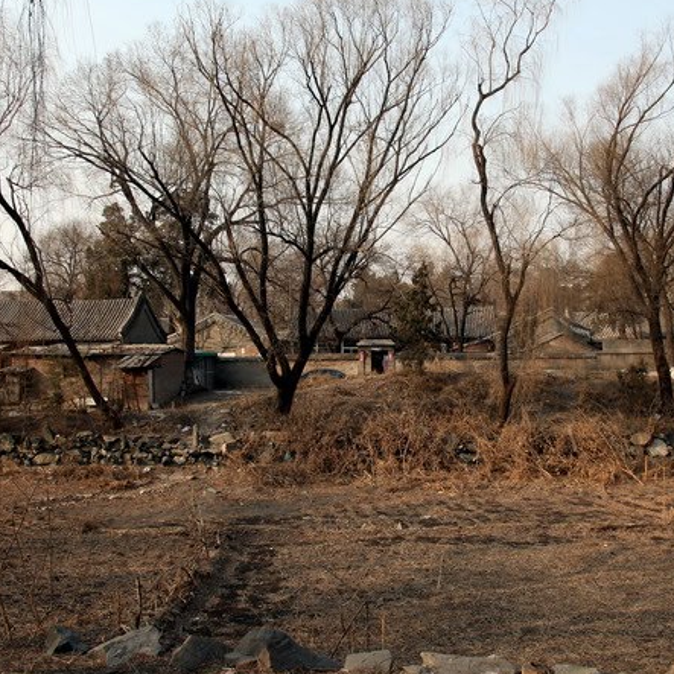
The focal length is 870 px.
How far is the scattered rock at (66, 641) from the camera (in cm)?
635.0
